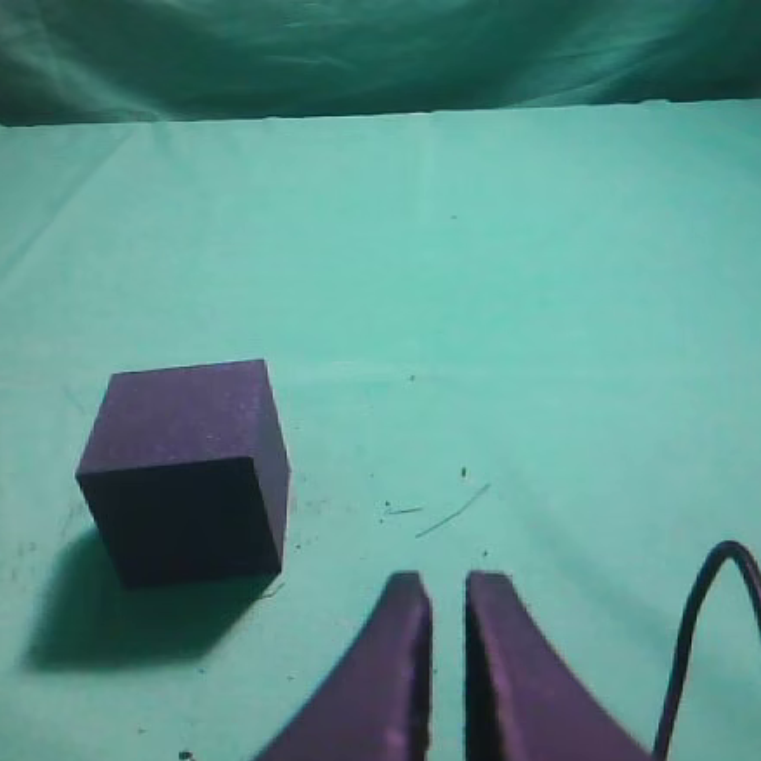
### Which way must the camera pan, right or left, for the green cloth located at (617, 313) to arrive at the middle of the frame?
Right.

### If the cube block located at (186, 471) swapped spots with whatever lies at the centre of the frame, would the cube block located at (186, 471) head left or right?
Right.

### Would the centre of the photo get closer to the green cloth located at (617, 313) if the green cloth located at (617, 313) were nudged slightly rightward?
No.

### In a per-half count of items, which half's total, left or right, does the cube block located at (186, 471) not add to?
Right.

